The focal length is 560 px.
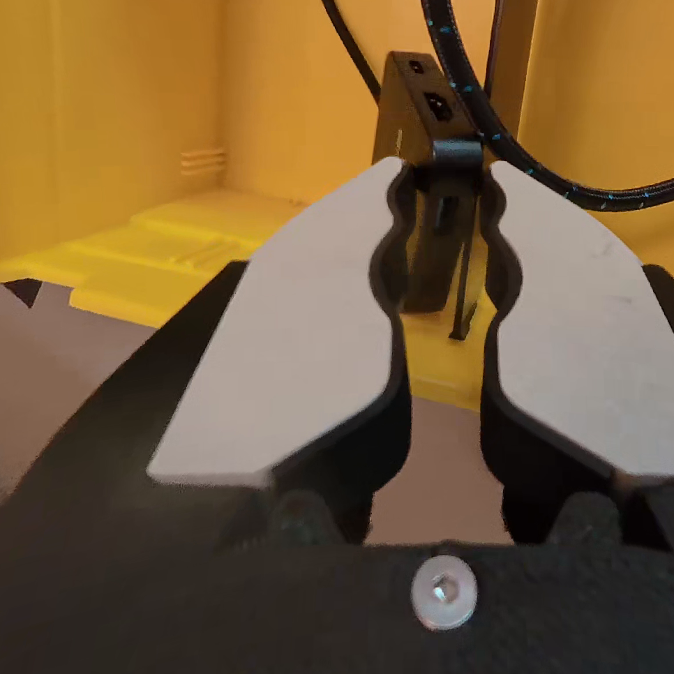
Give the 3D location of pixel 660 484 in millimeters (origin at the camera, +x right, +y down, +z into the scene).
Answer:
(36, 16, 62)

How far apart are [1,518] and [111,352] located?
271mm

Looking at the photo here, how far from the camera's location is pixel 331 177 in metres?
0.237

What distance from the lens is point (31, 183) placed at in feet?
0.617

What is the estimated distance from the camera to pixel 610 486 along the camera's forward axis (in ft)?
0.210

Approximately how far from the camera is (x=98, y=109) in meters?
0.195

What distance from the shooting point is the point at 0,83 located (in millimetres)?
167

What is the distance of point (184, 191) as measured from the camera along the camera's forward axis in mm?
241

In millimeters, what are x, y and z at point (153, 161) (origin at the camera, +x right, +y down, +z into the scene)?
(-68, -69, 222)

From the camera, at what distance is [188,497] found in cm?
7.1

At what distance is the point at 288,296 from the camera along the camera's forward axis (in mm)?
92

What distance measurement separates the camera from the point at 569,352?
0.250 feet

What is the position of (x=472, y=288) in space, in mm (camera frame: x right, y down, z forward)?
(39, -14, 155)
